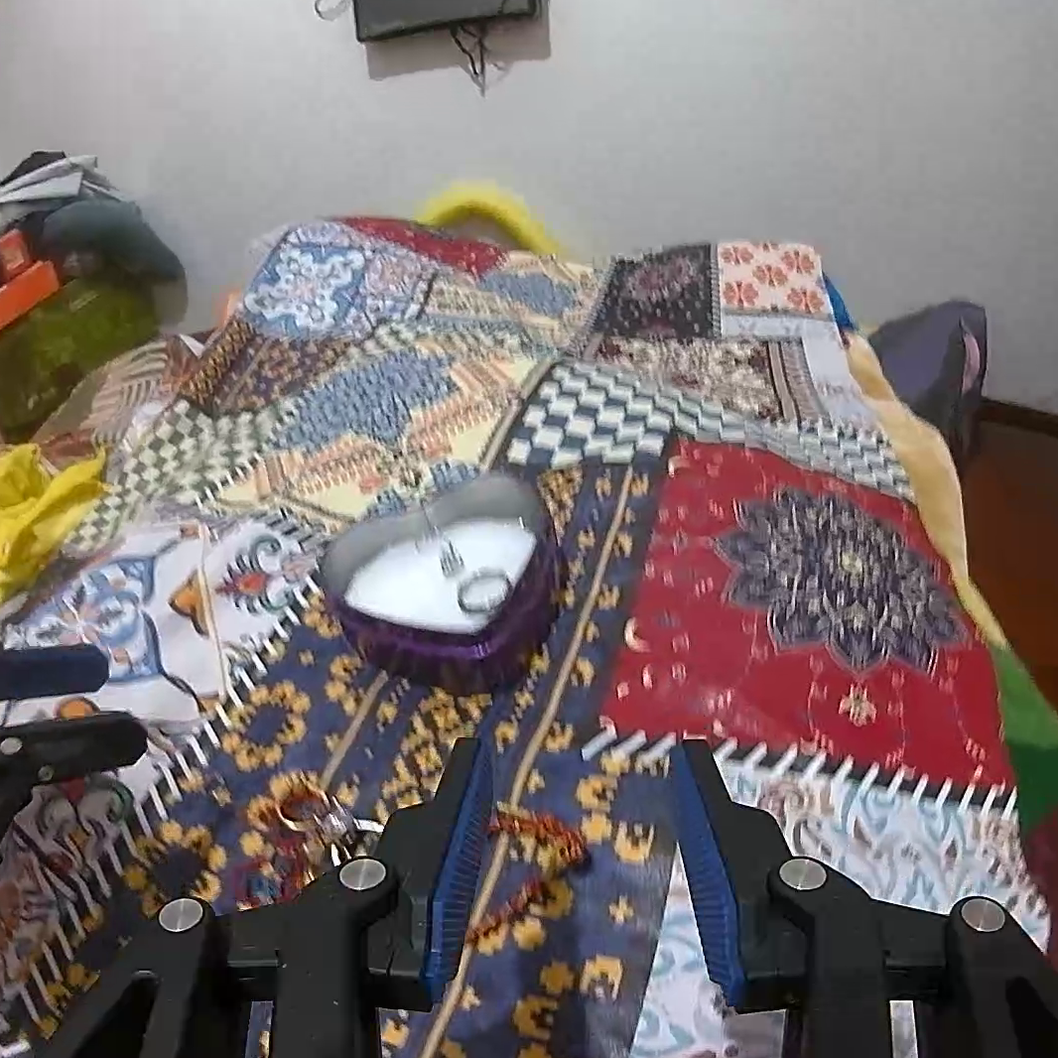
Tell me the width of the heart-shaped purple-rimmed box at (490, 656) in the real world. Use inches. 3.6 inches
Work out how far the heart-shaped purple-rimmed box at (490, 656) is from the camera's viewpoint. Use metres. 0.212 metres
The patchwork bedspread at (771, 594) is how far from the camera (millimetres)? 239 millimetres
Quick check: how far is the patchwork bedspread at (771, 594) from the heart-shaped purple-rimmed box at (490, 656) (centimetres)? 11.4 centimetres
